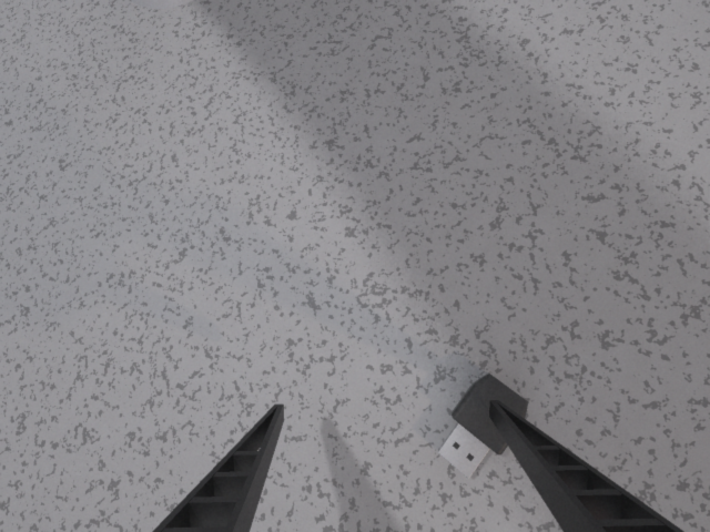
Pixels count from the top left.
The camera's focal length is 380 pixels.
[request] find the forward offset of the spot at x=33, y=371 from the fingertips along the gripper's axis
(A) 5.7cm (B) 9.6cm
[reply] A
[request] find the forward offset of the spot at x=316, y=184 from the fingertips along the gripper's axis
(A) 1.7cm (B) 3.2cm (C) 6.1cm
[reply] C
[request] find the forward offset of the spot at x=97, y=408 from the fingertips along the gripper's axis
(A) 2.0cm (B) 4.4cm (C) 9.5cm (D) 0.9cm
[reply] B
